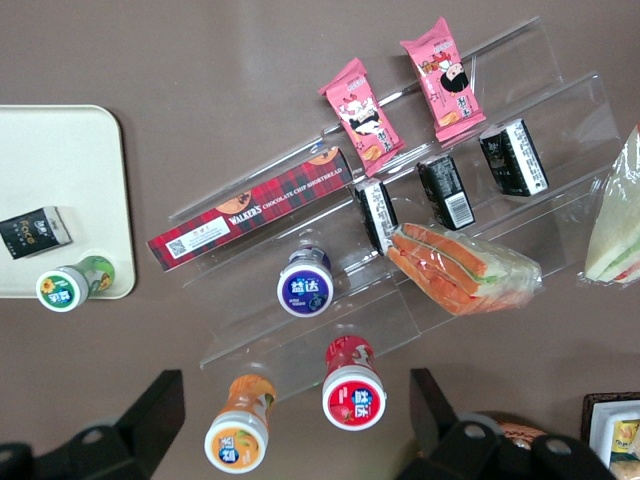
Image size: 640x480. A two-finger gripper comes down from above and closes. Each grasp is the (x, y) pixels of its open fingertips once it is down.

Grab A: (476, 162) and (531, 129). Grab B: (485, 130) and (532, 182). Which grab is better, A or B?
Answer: A

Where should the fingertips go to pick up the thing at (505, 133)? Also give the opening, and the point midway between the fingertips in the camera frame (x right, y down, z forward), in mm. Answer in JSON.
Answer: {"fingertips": [[473, 158], [546, 155]], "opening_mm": 75, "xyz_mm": [192, -86, 397]}

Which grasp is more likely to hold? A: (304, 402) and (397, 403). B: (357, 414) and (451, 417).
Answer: A

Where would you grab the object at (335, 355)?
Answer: [[312, 387], [393, 380]]

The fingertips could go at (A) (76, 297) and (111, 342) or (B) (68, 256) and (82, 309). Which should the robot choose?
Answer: B

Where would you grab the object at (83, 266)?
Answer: [[58, 258], [89, 309]]

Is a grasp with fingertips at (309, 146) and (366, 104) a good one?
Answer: No

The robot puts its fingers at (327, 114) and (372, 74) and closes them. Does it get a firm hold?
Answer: Yes

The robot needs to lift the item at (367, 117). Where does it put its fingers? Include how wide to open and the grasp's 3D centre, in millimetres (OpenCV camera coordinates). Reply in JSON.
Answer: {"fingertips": [[324, 115], [397, 124]], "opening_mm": 90, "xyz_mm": [44, -146, 466]}

